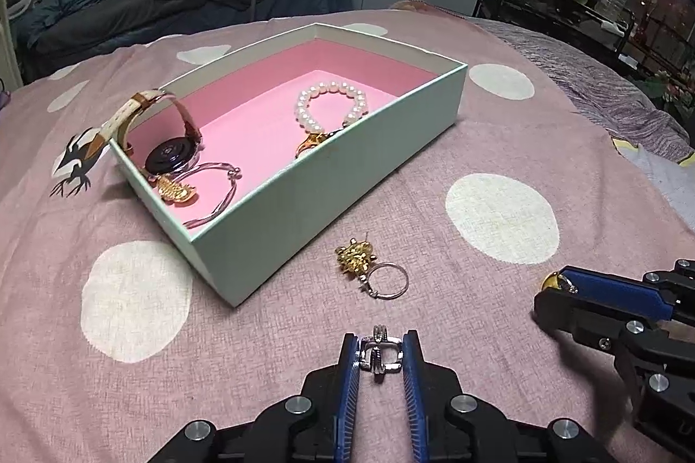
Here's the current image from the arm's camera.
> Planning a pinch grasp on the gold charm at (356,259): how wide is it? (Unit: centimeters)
1.7 centimeters.
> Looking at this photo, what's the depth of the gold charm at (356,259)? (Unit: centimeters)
15.0 centimeters.
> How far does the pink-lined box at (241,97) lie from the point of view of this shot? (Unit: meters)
0.229 meters.
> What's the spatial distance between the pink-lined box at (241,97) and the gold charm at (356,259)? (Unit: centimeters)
18.2 centimeters.
